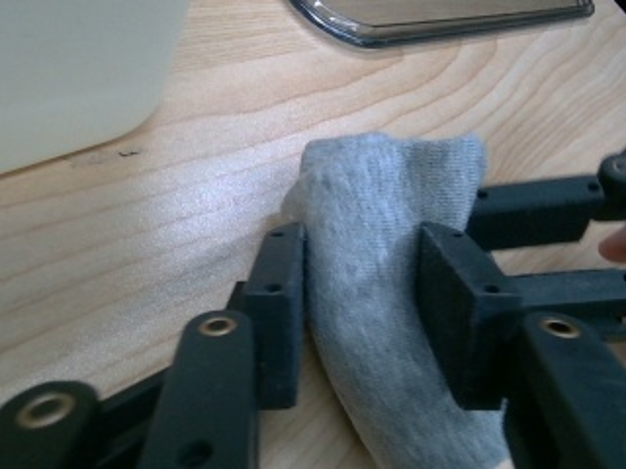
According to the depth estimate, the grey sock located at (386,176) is 3.7 in from the camera.
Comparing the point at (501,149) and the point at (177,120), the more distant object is the point at (501,149).
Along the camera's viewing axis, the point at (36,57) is 2.8 in out.
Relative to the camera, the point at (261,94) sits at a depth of 5.5 in.
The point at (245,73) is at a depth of 5.6 in.
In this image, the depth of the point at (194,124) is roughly 4.9 in.
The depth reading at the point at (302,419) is 3.9 in.
